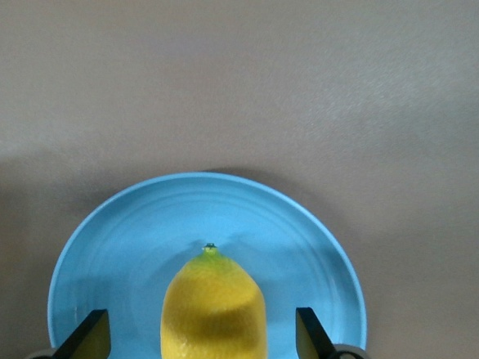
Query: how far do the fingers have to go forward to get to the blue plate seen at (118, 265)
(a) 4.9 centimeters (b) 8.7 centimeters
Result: a
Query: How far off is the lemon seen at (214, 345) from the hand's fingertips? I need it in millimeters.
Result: 17 millimeters
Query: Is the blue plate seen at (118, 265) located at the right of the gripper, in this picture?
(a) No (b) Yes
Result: a
